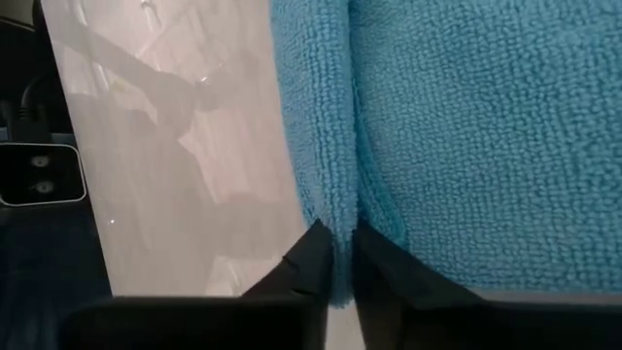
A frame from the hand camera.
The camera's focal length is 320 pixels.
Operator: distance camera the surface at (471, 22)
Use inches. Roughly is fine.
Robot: About 4 inches.
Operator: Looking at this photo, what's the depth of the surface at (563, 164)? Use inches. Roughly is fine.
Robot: About 3 inches.
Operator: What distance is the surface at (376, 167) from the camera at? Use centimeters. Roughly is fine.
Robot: About 11 centimeters.
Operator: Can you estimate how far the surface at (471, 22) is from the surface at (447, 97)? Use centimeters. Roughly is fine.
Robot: About 2 centimeters.
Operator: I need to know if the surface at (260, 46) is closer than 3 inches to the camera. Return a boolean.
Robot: False
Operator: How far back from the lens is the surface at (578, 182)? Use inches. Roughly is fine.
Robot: About 3 inches.
